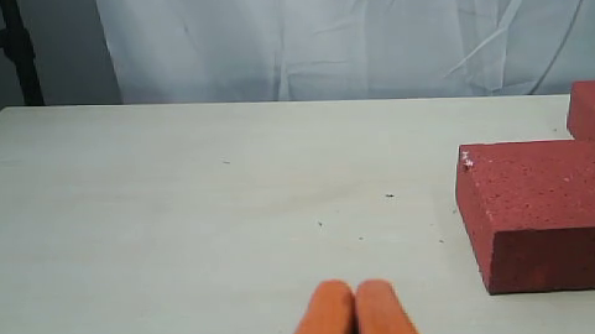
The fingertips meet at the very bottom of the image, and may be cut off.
Question: Give the lateral move that would center the gripper on the propped dark-red paver at <562, 213>. A rough figure will do. Use a full sentence.
Answer: Measured sideways from the fingers, the position of the propped dark-red paver at <562, 213> is 136 mm to the right.

Question: Distance of the propped dark-red paver at <562, 213> from the lens? A rough figure will do. Use a full sentence.
Answer: In camera coordinates, the propped dark-red paver at <562, 213> has a depth of 392 mm.

